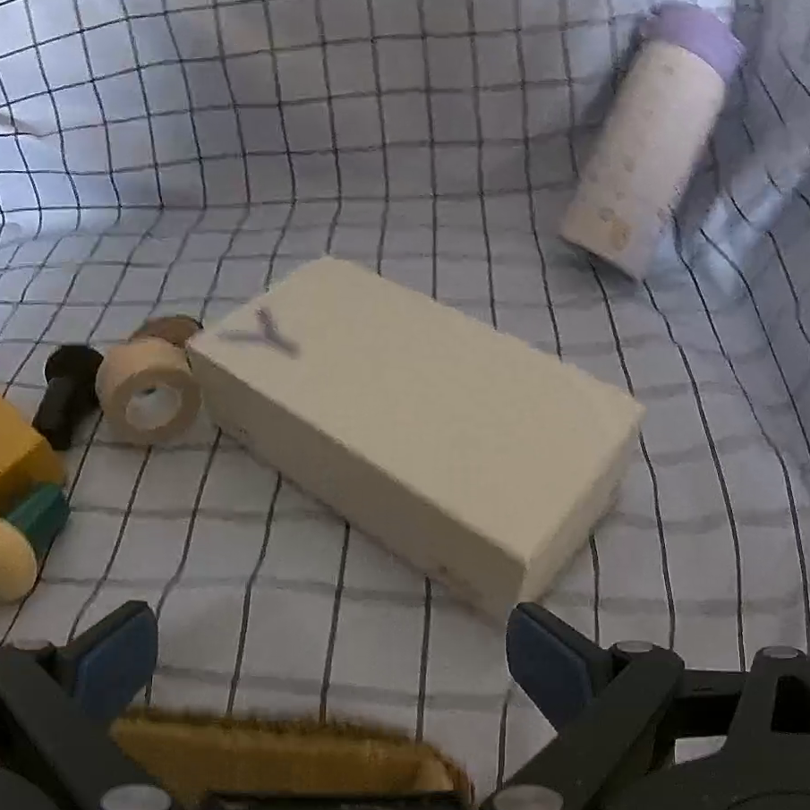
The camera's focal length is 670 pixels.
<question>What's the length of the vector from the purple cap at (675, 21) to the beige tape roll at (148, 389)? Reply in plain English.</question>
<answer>The distance separating the purple cap at (675, 21) and the beige tape roll at (148, 389) is roughly 0.384 metres.</answer>
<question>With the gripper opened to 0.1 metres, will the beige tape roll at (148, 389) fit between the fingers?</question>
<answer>yes</answer>
